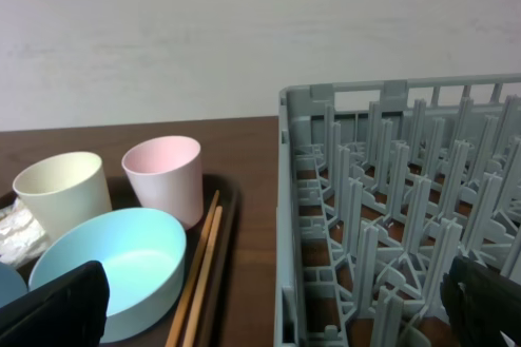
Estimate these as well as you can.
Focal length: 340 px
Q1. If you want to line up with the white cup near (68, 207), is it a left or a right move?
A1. Left

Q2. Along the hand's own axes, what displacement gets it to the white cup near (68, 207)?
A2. Left: 18 centimeters, then down: 9 centimeters, then forward: 19 centimeters

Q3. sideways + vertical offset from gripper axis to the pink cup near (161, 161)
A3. Left: 12 centimeters, then down: 8 centimeters

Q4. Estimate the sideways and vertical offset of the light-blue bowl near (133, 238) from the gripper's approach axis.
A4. Left: 14 centimeters, then down: 13 centimeters

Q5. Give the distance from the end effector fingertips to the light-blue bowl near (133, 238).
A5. 28 centimeters

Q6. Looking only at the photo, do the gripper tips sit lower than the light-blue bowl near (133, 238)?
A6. Yep

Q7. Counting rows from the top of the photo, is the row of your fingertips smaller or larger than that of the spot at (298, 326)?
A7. Smaller

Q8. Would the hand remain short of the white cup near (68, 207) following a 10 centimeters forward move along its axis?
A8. Yep

